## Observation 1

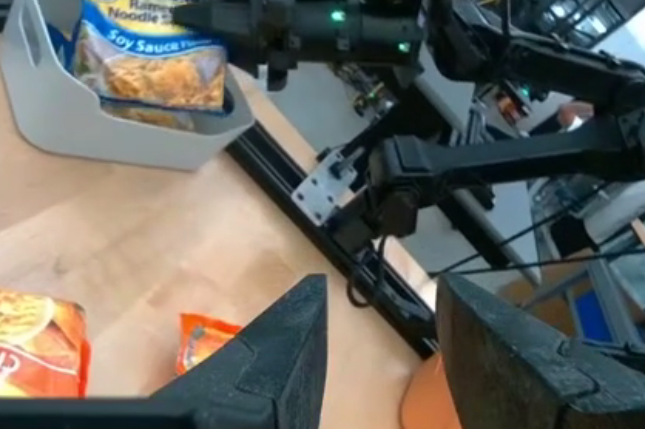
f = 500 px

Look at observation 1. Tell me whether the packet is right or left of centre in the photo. left
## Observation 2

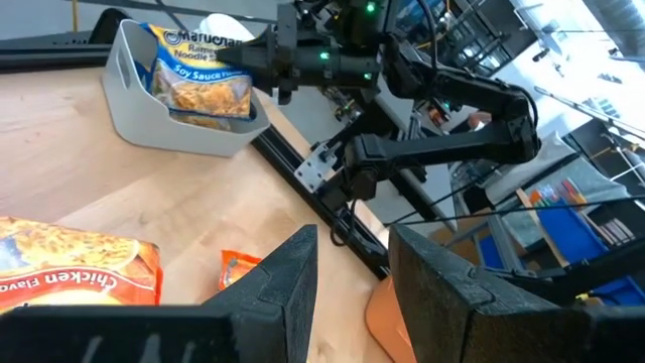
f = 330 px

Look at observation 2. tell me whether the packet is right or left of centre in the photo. left
